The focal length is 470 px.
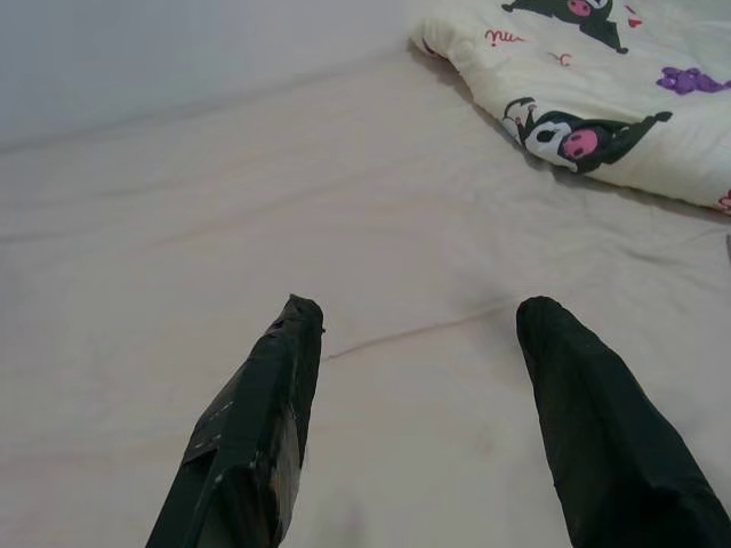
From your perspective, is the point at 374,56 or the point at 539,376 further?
the point at 374,56

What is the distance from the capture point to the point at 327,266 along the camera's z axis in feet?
1.81

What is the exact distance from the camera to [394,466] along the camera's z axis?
0.40 m

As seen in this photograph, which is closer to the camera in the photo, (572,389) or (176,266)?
(572,389)

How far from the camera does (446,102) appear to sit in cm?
77.9

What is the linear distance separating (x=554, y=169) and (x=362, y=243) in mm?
286

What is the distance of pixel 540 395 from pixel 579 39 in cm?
86.2

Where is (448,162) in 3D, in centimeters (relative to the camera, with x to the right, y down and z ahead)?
(11.2, -16.0, 66.8)

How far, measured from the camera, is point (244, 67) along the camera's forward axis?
0.84m

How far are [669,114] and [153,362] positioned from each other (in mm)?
628

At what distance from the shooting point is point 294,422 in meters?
0.08

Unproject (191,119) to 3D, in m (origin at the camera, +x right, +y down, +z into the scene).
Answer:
(-0.317, -0.275, 0.823)

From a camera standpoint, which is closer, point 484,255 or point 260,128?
point 484,255

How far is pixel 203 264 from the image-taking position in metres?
0.57

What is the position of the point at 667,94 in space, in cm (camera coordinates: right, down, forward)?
(42.2, -25.6, 65.9)

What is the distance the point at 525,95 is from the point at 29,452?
711 millimetres

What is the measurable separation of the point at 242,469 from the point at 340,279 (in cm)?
47.7

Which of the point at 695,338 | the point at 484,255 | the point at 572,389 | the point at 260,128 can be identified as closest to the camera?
the point at 572,389

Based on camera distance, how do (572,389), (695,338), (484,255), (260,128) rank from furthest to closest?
1. (260,128)
2. (484,255)
3. (695,338)
4. (572,389)

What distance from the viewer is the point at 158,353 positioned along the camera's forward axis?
486 mm

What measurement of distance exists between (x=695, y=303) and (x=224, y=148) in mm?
683

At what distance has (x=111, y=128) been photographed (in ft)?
2.71

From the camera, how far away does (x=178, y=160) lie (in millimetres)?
761
